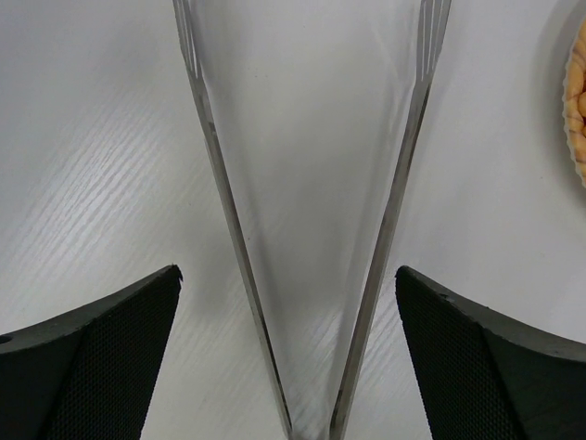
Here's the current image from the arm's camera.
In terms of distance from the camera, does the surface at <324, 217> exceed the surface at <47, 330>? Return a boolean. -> True
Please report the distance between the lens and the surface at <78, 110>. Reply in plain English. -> Depth: 192 mm.
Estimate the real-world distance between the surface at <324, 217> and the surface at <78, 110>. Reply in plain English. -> It's about 144 mm.
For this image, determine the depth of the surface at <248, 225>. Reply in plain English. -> About 197 mm from the camera.
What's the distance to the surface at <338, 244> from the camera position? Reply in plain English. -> The camera is 200 mm from the surface at <338, 244>.
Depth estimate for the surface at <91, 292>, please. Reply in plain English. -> Estimated at 195 mm.
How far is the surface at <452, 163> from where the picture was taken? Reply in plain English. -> 201 mm.
